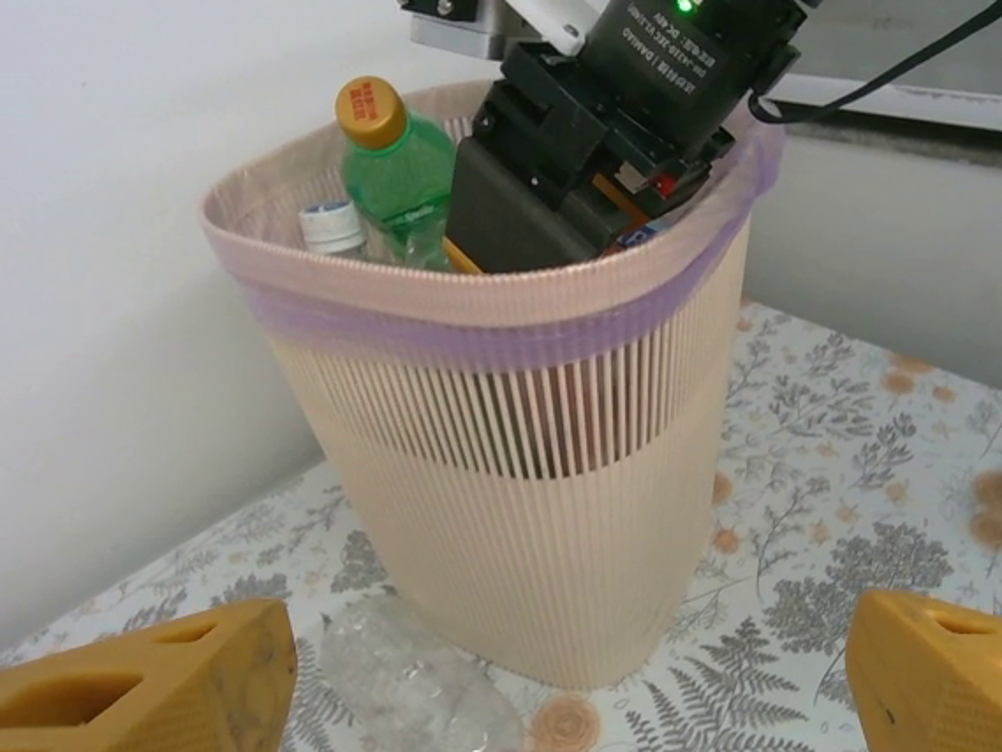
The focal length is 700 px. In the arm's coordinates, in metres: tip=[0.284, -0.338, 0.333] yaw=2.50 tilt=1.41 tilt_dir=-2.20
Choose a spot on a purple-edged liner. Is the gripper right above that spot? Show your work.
Purple-edged liner: at (478, 310)
Where the gripper would land: below the image
Gap right in the image ≈ -0.034 m
Gap up in the image ≈ 0.152 m
Image right, in the arm's axes = (cos(yaw), sin(yaw)) = (cos(2.50), sin(2.50)) = (-0.801, 0.598)
Image up, in the arm's axes = (-sin(yaw), cos(yaw)) = (-0.598, -0.801)
Move = gap right × image right + gap up × image up = -0.034 × (-0.801, 0.598) + 0.152 × (-0.598, -0.801) = (-0.064, -0.142) m
New position = tip + move = (0.284, -0.338) + (-0.064, -0.142) = (0.220, -0.480) m
Length of the move = √((-0.064)² + (-0.142)²) = 0.156 m
Lined up (within 0.02 m)? 0.156 ≥ 0.02, so no
